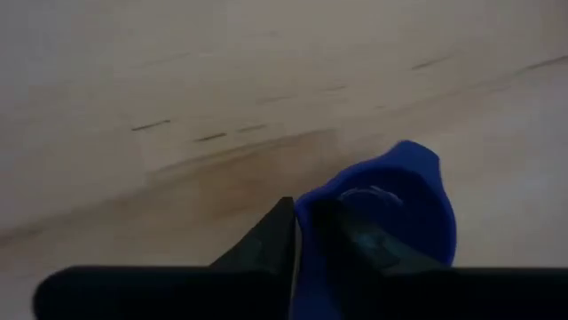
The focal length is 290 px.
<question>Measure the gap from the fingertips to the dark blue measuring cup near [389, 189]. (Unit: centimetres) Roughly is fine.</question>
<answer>around 3 cm</answer>
